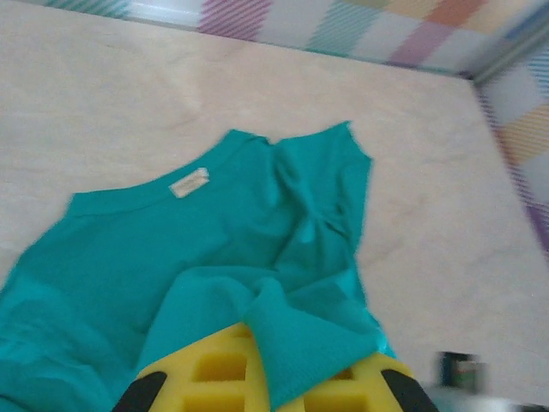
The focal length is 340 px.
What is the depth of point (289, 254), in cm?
37.7
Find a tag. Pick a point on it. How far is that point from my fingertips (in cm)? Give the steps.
Where the fingertips would meet: at (272, 334), depth ~ 9.3 cm
Tag: at (190, 182), depth ~ 36.8 cm
Ahead = object depth - fingertip depth = 36.8 - 9.3 = 27.5 cm
Right of the fingertips ~ -8.8 cm
Down from the fingertips ~ -6.2 cm
Total distance = sqrt(ahead**2 + right**2 + down**2) = sqrt(27.5**2 + (-8.8)**2 + (-6.2)**2) = 29.5 cm
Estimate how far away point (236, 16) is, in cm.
45.1
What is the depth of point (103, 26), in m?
0.39
